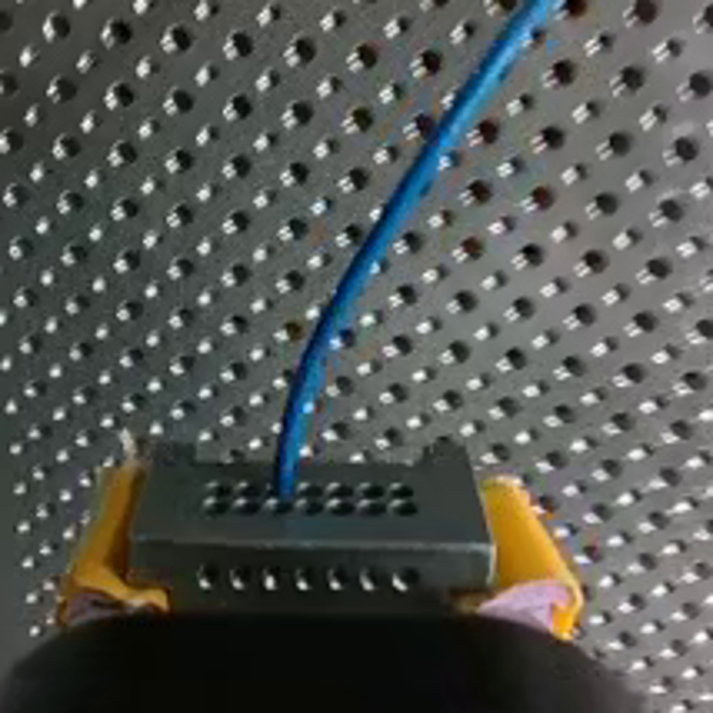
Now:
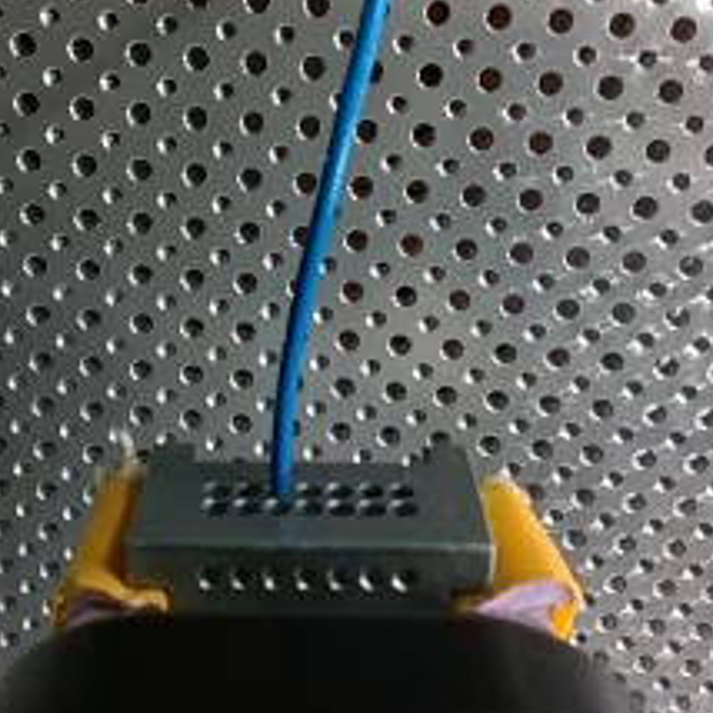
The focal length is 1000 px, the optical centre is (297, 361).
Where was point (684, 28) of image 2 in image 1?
out of view
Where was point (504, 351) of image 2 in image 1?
[637, 317]
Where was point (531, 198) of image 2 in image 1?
[680, 145]
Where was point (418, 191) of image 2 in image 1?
[548, 135]
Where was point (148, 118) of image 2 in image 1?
[246, 49]
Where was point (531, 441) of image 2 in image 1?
[661, 417]
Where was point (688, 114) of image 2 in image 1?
out of view
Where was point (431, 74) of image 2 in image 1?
[571, 0]
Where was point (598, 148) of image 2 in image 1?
out of view
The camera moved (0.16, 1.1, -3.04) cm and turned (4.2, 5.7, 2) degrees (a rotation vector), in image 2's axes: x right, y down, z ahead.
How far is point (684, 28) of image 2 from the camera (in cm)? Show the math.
In image 1: out of view, so can't triangulate
Depth by eye ≈ 33.2 cm
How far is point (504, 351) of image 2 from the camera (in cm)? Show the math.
In image 1: (637, 317)
Lens distortion: small
Corrected for the turn = (637, 317) rotated by (-4.2, -5.7, -2) degrees = (529, 381)
Disparity in y = 381 - 351 = 30 px
Pixels from centre = 381 - 361 = 20 px
Depth = (focal length × move down - pixels from centre × move ahead) / disparity = (1000 × 1.1 - 20 × (-3.04)) / 30 = (1100 - (-60.8)) / 30 = 1160.8 / 30 = 38.7 cm
